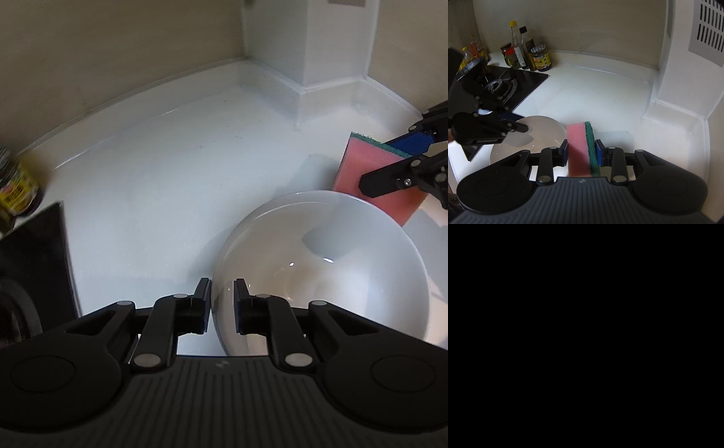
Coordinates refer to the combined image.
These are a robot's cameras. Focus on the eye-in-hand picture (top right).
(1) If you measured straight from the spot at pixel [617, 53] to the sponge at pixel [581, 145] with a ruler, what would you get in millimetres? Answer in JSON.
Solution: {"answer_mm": 341}
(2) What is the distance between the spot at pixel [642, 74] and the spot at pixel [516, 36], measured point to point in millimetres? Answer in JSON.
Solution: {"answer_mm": 491}
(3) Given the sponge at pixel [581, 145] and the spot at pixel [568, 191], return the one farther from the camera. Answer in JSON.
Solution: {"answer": "sponge at pixel [581, 145]"}
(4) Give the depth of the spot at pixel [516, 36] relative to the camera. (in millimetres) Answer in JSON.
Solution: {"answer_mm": 396}
